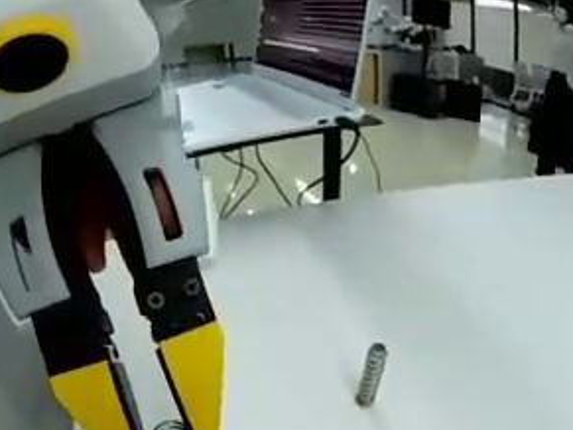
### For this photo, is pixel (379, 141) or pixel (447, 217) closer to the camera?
Pixel (447, 217)

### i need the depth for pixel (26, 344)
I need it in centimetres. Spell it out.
Thirty-one centimetres

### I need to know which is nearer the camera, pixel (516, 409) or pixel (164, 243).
Pixel (164, 243)

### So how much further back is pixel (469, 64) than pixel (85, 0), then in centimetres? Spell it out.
Four hundred seventy-one centimetres

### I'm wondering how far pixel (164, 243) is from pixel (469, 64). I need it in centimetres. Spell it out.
Five hundred sixty-six centimetres

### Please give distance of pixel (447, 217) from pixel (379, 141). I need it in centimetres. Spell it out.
Three hundred eighteen centimetres

